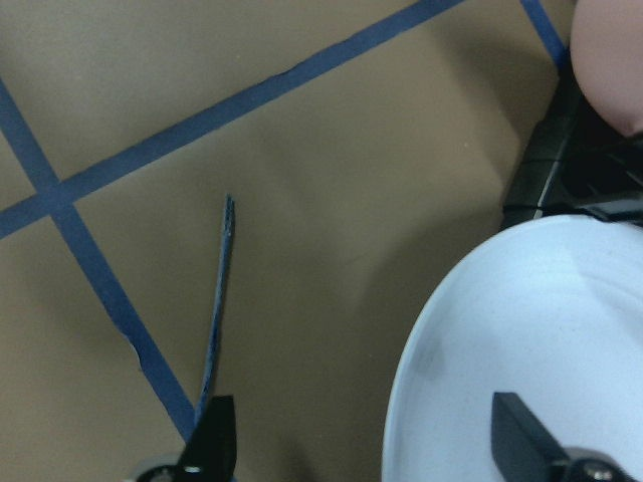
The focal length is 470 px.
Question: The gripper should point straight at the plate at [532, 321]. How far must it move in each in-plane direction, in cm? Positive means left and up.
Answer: (-7.5, +2.0)

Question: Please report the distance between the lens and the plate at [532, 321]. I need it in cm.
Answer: 19.7

